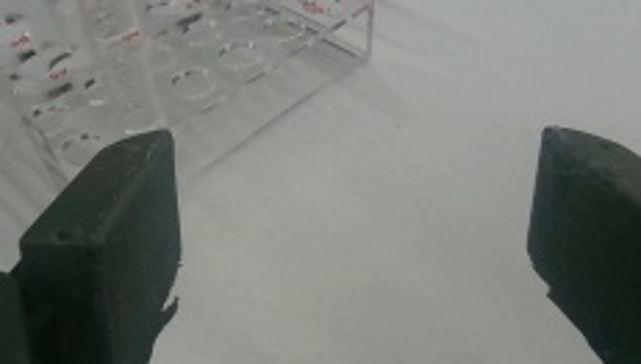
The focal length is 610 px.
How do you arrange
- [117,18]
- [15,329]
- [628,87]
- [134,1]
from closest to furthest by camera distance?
[15,329], [117,18], [134,1], [628,87]

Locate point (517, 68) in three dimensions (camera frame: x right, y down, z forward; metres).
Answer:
(0.090, -0.052, 0.276)

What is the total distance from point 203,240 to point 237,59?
7.5 cm

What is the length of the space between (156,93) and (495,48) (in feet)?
0.538

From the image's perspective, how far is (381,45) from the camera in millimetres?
292

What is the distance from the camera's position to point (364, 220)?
0.721ft

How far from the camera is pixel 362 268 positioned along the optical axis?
20.6 cm

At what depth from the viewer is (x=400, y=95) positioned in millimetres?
266

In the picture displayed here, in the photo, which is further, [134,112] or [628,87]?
[628,87]

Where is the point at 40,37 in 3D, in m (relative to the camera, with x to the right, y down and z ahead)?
(-0.086, -0.044, 0.184)

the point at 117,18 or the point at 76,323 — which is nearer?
the point at 76,323

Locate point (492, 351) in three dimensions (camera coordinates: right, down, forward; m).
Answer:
(0.052, 0.051, 0.184)

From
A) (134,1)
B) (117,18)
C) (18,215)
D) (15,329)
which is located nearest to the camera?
(15,329)

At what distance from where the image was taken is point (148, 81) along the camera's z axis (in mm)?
201

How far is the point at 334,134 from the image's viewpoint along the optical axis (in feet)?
0.823

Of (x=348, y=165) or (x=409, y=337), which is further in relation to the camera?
(x=348, y=165)

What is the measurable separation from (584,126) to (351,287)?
124mm

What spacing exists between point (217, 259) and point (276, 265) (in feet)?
0.068

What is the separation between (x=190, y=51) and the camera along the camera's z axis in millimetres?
243

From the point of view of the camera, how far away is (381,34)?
298 mm

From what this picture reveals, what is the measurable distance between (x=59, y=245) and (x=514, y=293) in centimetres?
16.5

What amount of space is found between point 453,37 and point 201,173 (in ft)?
0.468

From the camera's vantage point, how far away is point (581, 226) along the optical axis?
8.6 cm
